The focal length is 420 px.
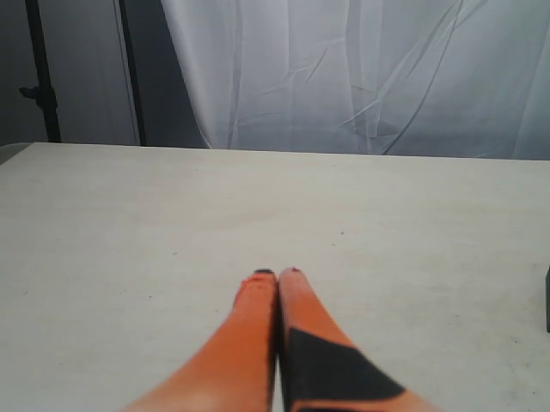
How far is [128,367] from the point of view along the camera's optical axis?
325 millimetres

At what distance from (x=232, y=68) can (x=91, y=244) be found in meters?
0.39

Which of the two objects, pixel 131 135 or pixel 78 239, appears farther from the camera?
pixel 131 135

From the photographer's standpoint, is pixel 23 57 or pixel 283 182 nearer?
pixel 283 182

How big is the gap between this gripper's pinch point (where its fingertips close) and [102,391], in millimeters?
252

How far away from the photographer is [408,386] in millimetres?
316

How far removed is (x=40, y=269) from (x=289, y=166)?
35.6 cm

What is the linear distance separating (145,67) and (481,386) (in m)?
0.92

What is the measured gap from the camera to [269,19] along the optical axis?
0.68 metres

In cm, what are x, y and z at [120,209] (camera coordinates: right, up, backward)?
(-19.0, -2.8, -52.8)

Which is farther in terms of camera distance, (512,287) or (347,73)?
(347,73)

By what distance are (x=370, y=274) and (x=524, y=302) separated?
140mm

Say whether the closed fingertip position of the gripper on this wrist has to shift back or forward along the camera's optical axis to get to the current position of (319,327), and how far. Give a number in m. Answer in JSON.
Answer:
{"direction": "back", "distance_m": 0.034}

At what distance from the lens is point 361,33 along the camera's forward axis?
0.69 metres

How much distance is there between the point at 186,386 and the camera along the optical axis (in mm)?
64

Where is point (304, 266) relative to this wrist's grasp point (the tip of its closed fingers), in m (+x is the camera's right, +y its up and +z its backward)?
(0.030, -0.050, -0.316)

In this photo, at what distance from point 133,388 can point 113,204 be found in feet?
0.91

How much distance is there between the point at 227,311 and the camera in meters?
0.38

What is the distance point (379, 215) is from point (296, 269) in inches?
6.18

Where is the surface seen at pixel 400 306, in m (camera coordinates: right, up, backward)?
(0.116, -0.110, -0.388)

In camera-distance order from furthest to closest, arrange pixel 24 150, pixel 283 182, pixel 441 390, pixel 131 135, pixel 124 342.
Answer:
pixel 131 135, pixel 24 150, pixel 283 182, pixel 124 342, pixel 441 390

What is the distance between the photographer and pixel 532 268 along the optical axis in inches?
17.42

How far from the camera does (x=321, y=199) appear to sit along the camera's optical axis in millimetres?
558

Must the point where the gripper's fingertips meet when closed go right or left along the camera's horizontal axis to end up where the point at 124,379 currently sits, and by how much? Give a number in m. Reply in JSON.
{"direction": "left", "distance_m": 0.112}

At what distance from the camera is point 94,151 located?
681 mm

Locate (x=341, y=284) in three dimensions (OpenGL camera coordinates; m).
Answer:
(0.066, -0.095, -0.412)

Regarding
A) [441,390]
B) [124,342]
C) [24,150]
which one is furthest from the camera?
[24,150]
